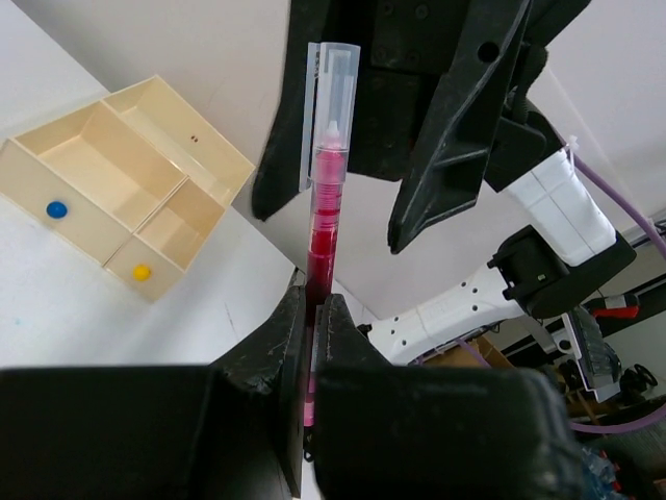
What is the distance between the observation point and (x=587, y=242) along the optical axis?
0.400 m

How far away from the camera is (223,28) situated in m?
0.660

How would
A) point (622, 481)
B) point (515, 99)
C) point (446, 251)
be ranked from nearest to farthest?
point (515, 99) → point (446, 251) → point (622, 481)

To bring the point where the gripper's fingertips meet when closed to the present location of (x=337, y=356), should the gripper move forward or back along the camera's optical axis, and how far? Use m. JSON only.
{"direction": "back", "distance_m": 0.064}

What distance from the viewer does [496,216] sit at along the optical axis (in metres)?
0.769

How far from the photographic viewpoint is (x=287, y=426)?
76 millimetres

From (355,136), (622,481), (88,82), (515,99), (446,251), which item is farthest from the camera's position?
(622,481)

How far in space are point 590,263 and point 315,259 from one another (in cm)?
39.0

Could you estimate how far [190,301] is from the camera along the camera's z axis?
1.850 ft

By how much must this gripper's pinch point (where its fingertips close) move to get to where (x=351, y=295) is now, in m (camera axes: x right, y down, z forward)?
(0.046, 0.074, 0.749)

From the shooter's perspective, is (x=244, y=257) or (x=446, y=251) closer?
(x=244, y=257)

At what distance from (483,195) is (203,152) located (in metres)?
0.520

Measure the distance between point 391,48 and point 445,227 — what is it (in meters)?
0.649

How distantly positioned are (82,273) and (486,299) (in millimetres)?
469

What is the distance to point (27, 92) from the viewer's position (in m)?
0.552

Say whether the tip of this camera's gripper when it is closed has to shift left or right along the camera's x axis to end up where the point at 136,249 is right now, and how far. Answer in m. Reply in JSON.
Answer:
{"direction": "left", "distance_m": 0.221}

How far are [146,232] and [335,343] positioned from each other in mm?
542

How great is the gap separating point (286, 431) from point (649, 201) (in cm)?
86.0

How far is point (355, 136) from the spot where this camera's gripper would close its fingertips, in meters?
0.090

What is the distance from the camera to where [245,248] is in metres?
0.723

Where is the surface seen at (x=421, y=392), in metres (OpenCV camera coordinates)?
(0.007, 0.011, 0.033)

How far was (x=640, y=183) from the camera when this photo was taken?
697 millimetres

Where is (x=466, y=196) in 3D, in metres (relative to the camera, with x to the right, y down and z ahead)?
(0.059, -0.026, 0.182)

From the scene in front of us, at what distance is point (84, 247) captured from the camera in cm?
47.7

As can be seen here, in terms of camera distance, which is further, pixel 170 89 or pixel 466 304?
pixel 170 89

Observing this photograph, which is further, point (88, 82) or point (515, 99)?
point (88, 82)

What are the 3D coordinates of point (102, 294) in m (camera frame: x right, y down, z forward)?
(-0.267, 0.047, 0.470)
